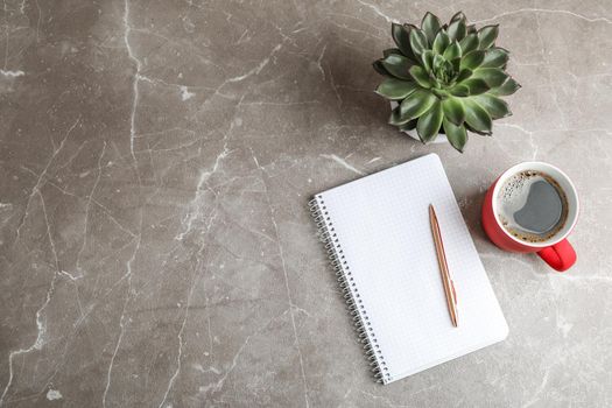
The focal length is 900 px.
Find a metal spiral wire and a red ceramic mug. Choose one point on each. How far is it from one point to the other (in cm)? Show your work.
Metal spiral wire: at (347, 289), depth ≈ 93.7 cm
Red ceramic mug: at (543, 248), depth ≈ 90.0 cm
Difference in the image plane ≈ 19.9 cm
Depth difference = 93.7 - 90.0 = 3.7 cm
Distance = √(difference in the image plane² + depth difference²) = √(19.9² + 3.7²) = 20.2 cm
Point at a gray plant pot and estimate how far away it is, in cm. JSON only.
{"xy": [414, 132], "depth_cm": 94.5}
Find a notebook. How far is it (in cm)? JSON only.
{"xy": [406, 268], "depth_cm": 93.8}
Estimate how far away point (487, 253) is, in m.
0.95
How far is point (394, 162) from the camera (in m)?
0.96
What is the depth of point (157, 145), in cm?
96.6
